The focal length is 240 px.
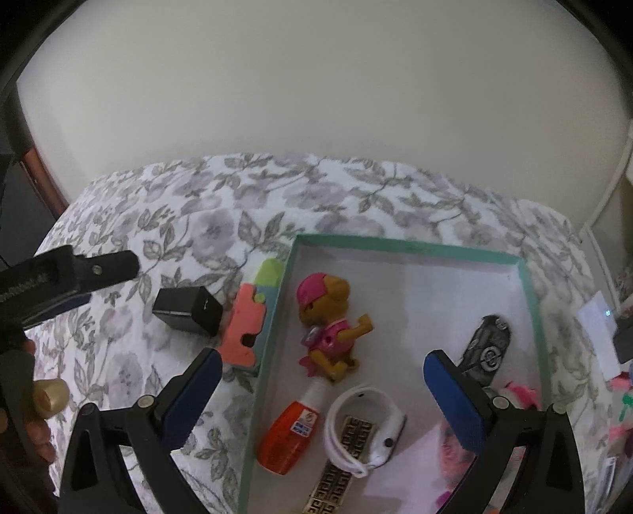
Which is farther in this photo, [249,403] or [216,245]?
[216,245]

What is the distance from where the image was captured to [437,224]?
0.835ft

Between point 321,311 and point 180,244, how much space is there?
208 mm

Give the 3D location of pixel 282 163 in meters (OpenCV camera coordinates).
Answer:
(-0.060, -0.179, 0.345)

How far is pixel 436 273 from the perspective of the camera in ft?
0.705

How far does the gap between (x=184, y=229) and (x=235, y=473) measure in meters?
0.279

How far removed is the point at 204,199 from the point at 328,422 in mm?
325

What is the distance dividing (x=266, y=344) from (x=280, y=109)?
355mm

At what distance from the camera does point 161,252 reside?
0.853ft

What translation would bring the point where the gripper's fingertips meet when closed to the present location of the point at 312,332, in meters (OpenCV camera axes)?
(-0.007, 0.001, 0.035)

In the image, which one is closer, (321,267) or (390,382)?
(390,382)

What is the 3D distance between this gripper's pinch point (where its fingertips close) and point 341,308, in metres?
0.048

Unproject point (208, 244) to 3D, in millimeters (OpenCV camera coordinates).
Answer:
(-130, -40, 259)

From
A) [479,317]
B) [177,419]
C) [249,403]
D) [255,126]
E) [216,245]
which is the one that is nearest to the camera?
[177,419]

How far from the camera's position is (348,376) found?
0.563 ft

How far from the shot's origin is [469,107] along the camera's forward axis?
0.233m

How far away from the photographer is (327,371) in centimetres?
15.6

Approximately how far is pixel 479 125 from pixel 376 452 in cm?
40.5

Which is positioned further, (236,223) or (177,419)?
(236,223)

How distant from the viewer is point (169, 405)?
0.062m

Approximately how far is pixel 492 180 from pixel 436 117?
136mm

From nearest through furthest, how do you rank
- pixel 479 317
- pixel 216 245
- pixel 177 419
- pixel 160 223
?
pixel 177 419 → pixel 479 317 → pixel 216 245 → pixel 160 223

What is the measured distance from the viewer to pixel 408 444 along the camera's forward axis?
138mm

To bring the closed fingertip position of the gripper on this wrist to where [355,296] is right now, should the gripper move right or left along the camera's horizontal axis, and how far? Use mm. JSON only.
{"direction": "right", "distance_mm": 29}

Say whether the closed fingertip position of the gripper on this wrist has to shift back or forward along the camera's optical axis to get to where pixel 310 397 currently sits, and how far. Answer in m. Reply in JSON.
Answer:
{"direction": "forward", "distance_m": 0.021}

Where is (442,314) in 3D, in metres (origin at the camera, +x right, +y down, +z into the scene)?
(0.107, 0.031, 0.193)

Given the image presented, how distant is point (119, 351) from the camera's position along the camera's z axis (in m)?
0.188
